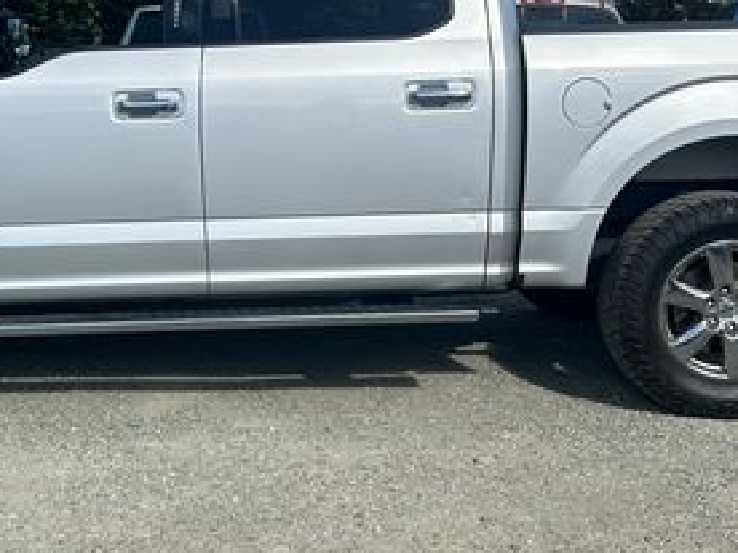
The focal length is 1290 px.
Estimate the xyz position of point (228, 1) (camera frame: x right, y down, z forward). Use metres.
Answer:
(-0.55, -1.07, 4.94)

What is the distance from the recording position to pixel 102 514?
4171 mm

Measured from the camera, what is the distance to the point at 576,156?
505 centimetres

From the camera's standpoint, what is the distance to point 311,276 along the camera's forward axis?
5052 mm

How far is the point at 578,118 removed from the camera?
503 cm

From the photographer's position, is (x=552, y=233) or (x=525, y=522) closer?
(x=525, y=522)

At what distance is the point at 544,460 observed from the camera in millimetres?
4754

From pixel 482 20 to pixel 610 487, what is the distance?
1.81m

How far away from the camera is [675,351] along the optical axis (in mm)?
5196

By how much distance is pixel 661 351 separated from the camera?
518cm

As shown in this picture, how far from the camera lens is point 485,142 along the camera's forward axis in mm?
4975

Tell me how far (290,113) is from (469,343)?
74.2 inches

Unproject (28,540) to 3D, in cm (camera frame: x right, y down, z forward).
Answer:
(-105, 82, 396)

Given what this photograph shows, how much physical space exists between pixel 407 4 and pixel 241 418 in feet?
5.74

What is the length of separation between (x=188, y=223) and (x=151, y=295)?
328 mm

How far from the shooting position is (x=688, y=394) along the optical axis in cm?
521

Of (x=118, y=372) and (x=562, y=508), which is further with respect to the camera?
(x=118, y=372)

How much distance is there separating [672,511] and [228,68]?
222 centimetres

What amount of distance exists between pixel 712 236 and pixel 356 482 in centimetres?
176

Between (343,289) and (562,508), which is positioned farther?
(343,289)

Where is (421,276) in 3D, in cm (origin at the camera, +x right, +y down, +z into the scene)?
(20, 0, 513)
